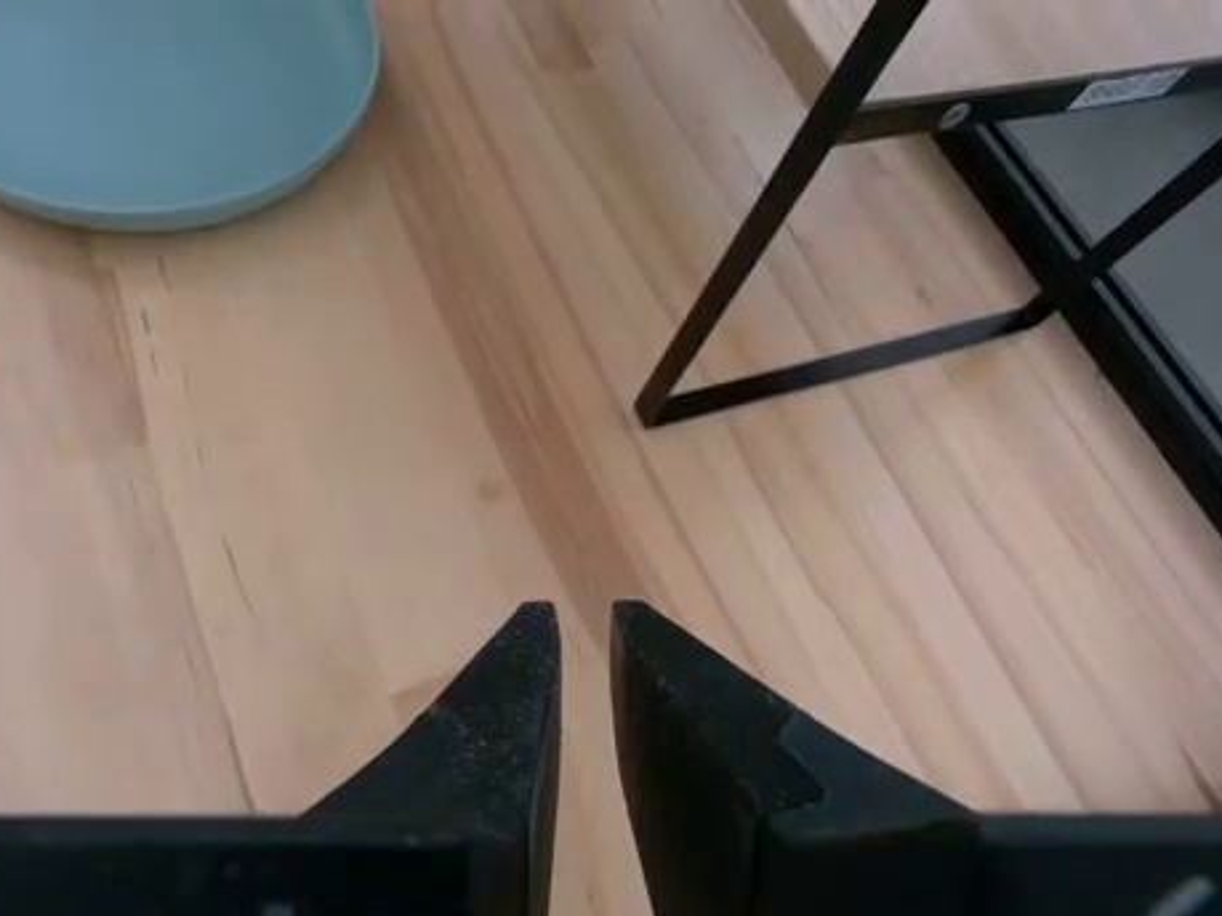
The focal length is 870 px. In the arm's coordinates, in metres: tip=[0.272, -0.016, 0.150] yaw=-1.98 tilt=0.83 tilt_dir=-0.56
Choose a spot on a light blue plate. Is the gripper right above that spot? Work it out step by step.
Light blue plate: pixel (134, 115)
Going straight down, the gripper lands at: (453, 790)
Error right in the image ~ -0.132 m
Error up in the image ~ 0.240 m
Image right, in the arm's axes = (cos(yaw), sin(yaw)) = (cos(-1.98), sin(-1.98)) = (-0.398, -0.917)
Image up, in the arm's axes = (-sin(yaw), cos(yaw)) = (0.917, -0.398)
Move = error right * image right + error up * image up = -0.132 * (-0.398, -0.917) + 0.240 * (0.917, -0.398) = (0.273, 0.026) m
Goal = tip + move = (0.272, -0.016) + (0.273, 0.026) = (0.545, 0.010) m
Distance to move = sqrt(0.273**2 + 0.026**2) = 0.274 m
Lined up (within 0.02 m)? 0.274 >= 0.02, so no
